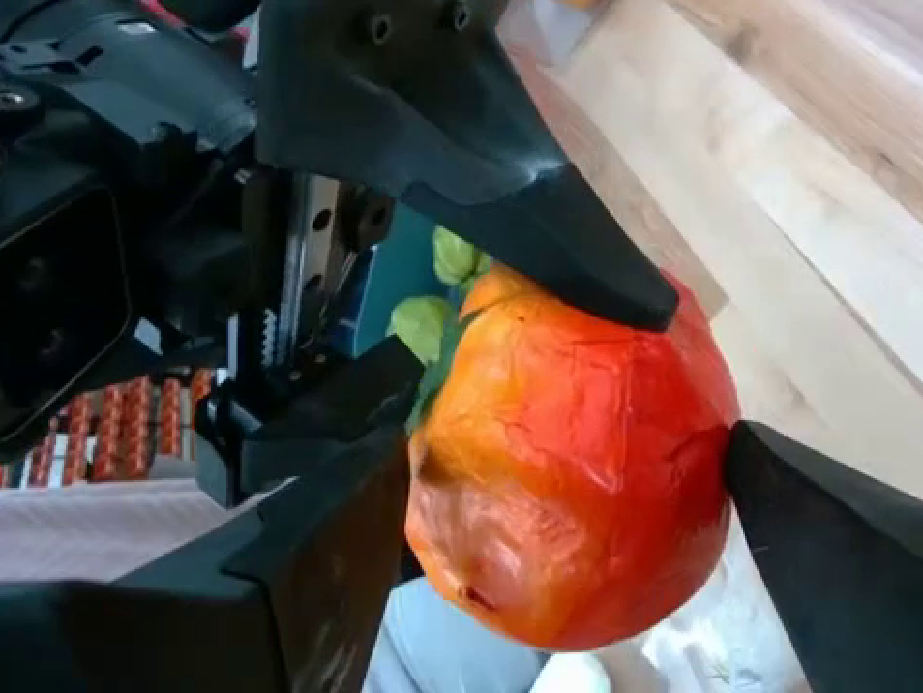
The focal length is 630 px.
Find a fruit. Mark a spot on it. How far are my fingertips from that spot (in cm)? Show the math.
Where the fingertips would meet: pixel (573, 457), depth ≈ 10.9 cm
Fruit: pixel (575, 409), depth ≈ 10.1 cm
Forward = object depth - fingertip depth = 10.1 - 10.9 = -0.8 cm
Right of the fingertips ≈ 0.0 cm
Down from the fingertips ≈ -0.9 cm
Straight-line distance = √(forward² + right² + down²) = √((-0.8)² + 0.0² + (-0.9)²) = 1.2 cm
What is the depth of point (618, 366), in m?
0.10
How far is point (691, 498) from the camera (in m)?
0.10
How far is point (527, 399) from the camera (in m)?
0.10
